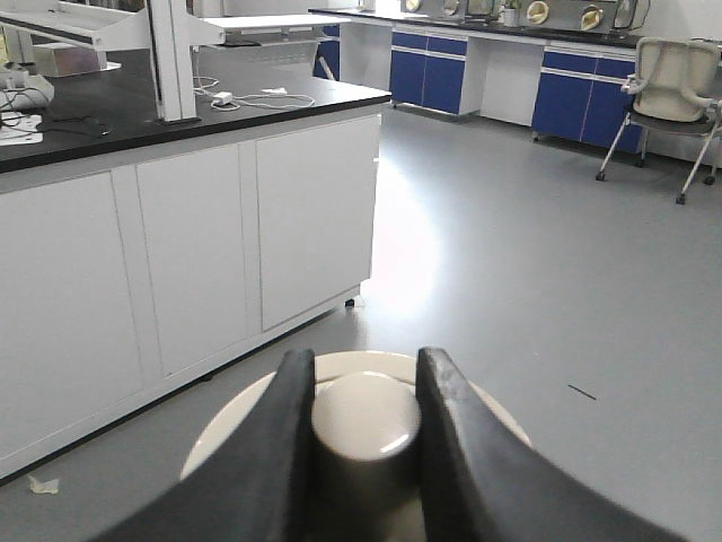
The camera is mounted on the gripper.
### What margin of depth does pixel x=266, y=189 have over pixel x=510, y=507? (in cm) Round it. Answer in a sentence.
From the viewpoint, pixel x=266, y=189 is farther than pixel x=510, y=507 by approximately 154 centimetres.

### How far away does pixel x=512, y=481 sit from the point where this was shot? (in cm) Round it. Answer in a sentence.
The distance from the camera to pixel x=512, y=481 is 7 centimetres.

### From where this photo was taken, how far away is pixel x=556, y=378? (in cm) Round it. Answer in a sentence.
The z-distance from the camera to pixel x=556, y=378 is 177 centimetres.

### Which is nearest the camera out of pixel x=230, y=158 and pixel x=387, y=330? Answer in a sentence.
Of pixel x=387, y=330 and pixel x=230, y=158, the one nearer the lens is pixel x=230, y=158.

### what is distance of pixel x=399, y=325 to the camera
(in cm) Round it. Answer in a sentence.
Measured from the camera, pixel x=399, y=325 is 201 centimetres away.

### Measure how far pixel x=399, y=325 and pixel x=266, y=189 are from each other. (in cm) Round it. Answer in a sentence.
The distance of pixel x=399, y=325 from pixel x=266, y=189 is about 73 centimetres.

